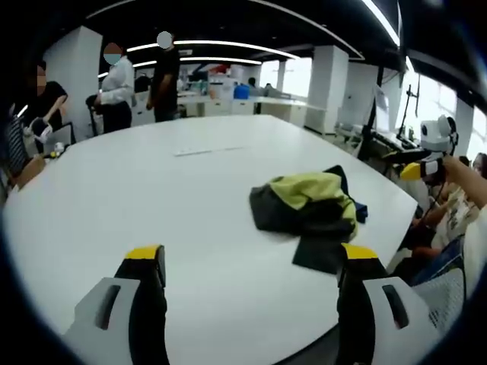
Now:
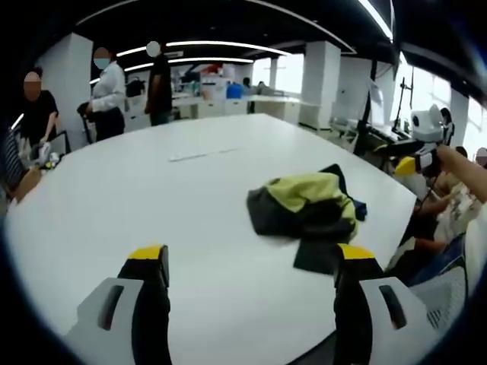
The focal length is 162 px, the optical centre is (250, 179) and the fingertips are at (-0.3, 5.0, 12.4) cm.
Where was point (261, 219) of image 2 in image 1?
[263, 215]
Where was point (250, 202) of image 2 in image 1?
[253, 198]
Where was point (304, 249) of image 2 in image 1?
[304, 246]
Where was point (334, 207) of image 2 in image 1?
[335, 207]
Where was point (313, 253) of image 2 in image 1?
[314, 251]
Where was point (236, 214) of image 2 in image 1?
[238, 210]
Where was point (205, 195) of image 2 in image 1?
[209, 191]
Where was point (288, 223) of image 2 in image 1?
[289, 220]
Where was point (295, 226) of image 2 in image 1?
[296, 224]
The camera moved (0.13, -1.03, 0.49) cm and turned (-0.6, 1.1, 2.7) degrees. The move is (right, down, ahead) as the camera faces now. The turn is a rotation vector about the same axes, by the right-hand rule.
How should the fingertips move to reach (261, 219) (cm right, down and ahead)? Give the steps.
Same point in image 1: (263, 215)
Lens distortion: small
With the camera's turn undone = (263, 215) rotated by (0.6, -1.1, -2.7) degrees = (261, 213)
Shift in y = 213 - 219 = -6 px, too small to triangulate
Depth ≈ 28.2 cm
Right of the camera ≈ 2.0 cm
Down from the camera ≈ 7.1 cm
Offset = (right, down, depth) - fingertips = (2.0, 7.1, 28.2) - (-0.3, 5.0, 12.4) = (2.3, 2.1, 15.8) cm
Would closing now pinch that exact spot? no
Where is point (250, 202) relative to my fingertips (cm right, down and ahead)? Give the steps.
Same point in image 1: (253, 198)
Lens distortion: small
With the camera's turn undone = (253, 198) rotated by (0.6, -1.1, -2.7) degrees = (251, 196)
Shift in y = 196 - 202 = -6 px, too small to triangulate
Depth ≈ 32.8 cm
Right of the camera = (x - centre x) · depth / focal length = (250 - 250) · 32.8 / 162 = 0.0 cm
Down from the camera = (y - centre y) · depth / focal length = (202 - 179) · 32.8 / 162 = 4.7 cm
Offset = (right, down, depth) - fingertips = (0.0, 4.7, 32.8) - (-0.3, 5.0, 12.4) = (0.3, -0.3, 20.4) cm
Would closing now pinch that exact spot? no
